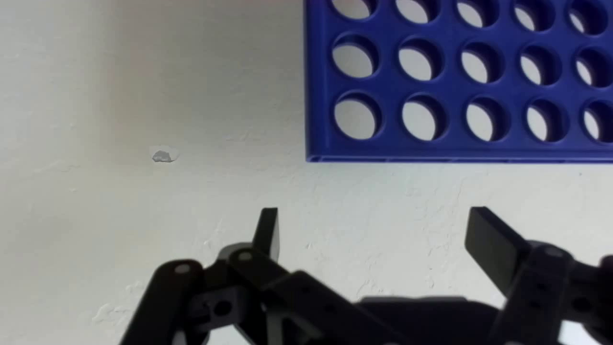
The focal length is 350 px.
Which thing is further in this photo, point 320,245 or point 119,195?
point 320,245

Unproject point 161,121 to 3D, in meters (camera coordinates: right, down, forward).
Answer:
(-0.106, -0.038, 0.253)

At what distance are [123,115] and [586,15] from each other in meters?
0.30

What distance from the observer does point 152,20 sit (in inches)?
10.24

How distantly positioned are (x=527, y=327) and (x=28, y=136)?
0.915 feet

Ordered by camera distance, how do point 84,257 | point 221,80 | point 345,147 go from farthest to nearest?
point 221,80 → point 84,257 → point 345,147

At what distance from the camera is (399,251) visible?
1.021 ft

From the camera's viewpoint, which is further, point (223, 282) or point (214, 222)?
point (214, 222)

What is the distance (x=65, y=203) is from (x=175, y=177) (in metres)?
0.07

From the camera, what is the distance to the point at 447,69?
190 millimetres

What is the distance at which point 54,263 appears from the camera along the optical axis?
223mm

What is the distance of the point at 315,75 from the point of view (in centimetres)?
17.6

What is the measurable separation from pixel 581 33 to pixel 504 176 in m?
0.19

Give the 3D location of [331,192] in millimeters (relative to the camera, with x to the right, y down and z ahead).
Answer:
(19, 16, 293)

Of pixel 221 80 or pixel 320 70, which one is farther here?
pixel 221 80

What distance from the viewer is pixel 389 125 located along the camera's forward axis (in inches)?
7.08

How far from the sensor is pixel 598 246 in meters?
0.40

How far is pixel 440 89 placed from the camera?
0.19 metres

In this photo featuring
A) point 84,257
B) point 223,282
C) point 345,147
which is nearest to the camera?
point 223,282

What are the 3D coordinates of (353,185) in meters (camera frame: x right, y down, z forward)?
(0.039, 0.010, 0.303)

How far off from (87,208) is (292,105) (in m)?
0.17

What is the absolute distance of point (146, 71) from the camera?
0.25 meters

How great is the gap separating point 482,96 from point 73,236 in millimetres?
262
